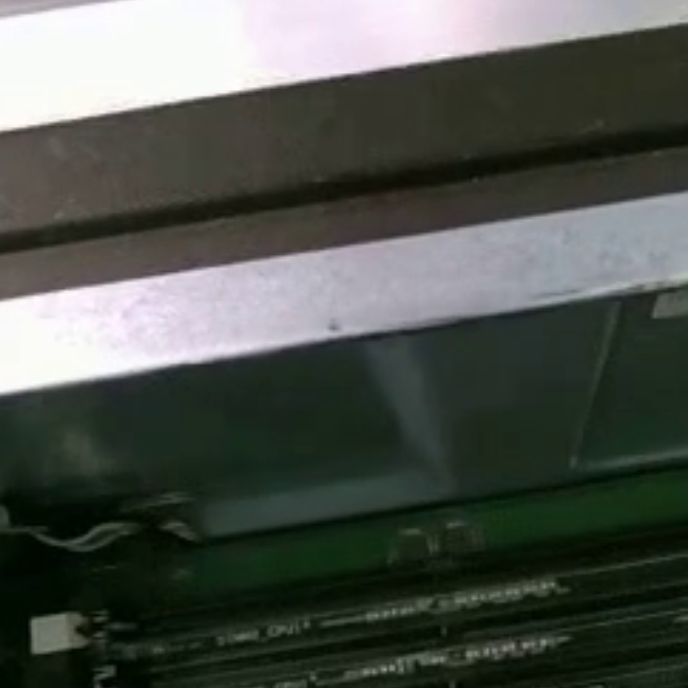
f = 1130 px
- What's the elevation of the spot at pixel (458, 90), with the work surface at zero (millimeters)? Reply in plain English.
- It's 173 mm up.
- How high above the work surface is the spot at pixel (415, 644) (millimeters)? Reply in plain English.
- It's 25 mm up.
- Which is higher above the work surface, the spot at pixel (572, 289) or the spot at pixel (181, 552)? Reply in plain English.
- It's the spot at pixel (572, 289).
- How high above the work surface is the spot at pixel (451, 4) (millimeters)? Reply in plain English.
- Its height is 0 mm.
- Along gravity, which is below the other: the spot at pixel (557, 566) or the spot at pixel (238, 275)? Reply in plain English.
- The spot at pixel (557, 566) is lower.
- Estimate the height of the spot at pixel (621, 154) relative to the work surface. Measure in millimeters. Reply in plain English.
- Its height is 171 mm.
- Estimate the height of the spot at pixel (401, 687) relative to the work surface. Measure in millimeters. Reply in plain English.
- Its height is 25 mm.
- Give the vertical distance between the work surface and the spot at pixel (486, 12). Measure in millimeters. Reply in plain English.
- Its height is 0 mm.
